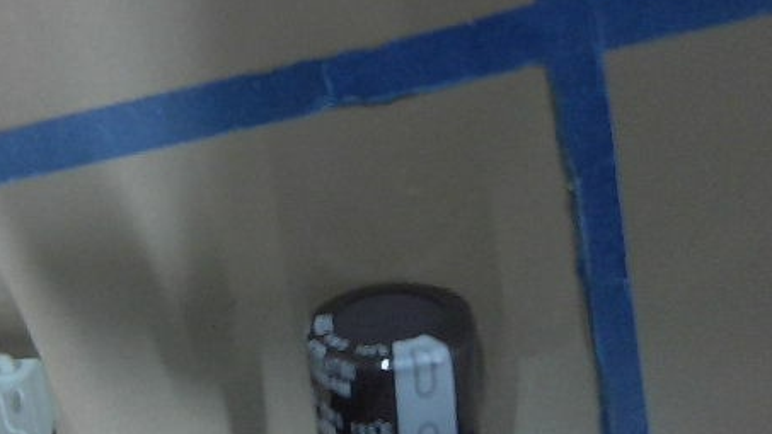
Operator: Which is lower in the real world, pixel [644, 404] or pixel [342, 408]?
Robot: Pixel [644, 404].
